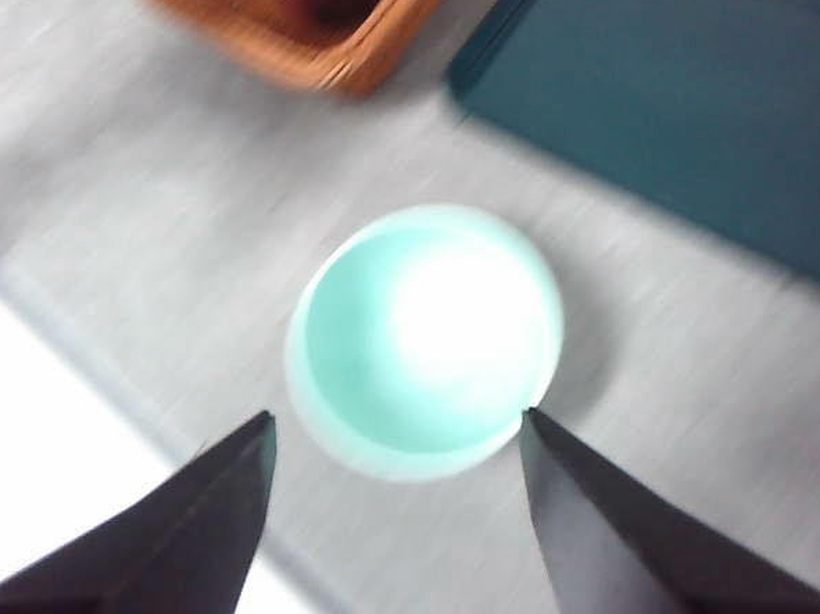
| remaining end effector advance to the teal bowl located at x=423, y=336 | 8 inches |
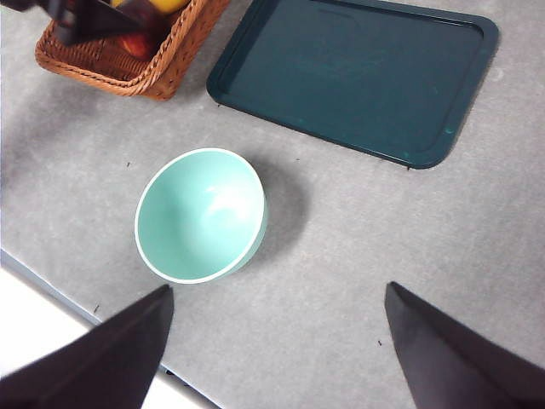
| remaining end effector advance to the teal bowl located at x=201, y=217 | 10 inches |
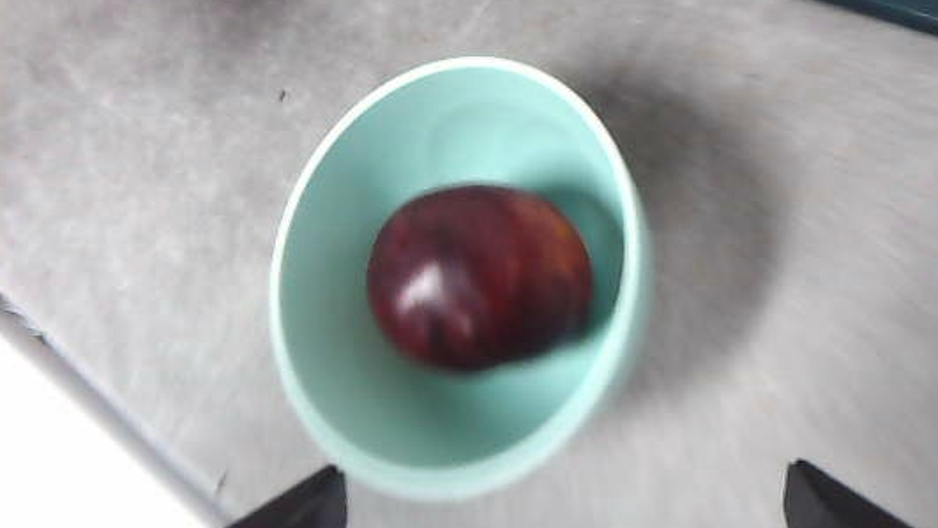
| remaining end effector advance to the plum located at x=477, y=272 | 4 inches |
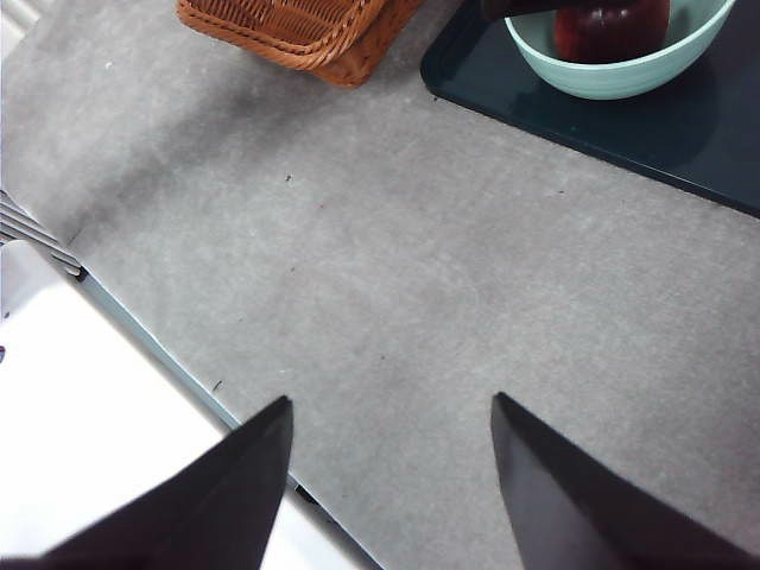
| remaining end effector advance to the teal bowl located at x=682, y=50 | 7 inches |
